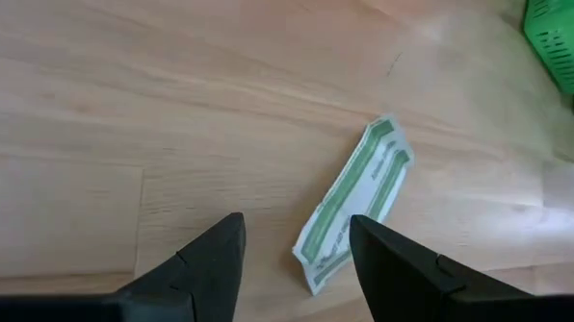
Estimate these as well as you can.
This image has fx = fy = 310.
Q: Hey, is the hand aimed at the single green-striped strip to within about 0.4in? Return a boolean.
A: False
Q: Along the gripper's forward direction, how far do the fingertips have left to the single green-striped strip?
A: 1.1in ahead.
